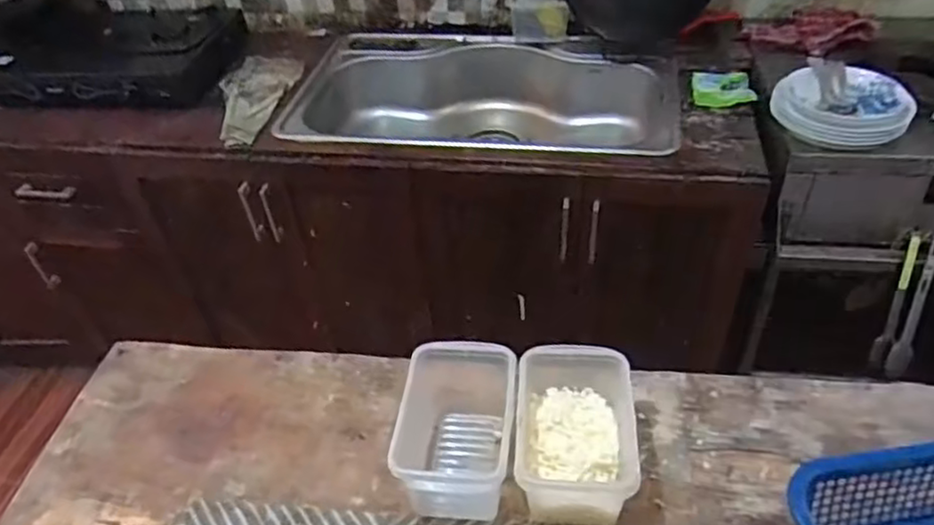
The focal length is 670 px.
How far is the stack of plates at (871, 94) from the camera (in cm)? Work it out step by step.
Opposite edges: (769, 108), (917, 108)
Real size ~ 26.4 cm
Apparent size = 917 - 769 = 148 px
Depth = focal length * real size / apparent size = 670 * 26.4 / 148 = 119.5 cm
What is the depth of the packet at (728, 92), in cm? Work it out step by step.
Opposite edges: (691, 95), (757, 95)
Real size ~ 13.5 cm
Apparent size = 757 - 691 = 66 px
Depth = focal length * real size / apparent size = 670 * 13.5 / 66 = 137.0 cm
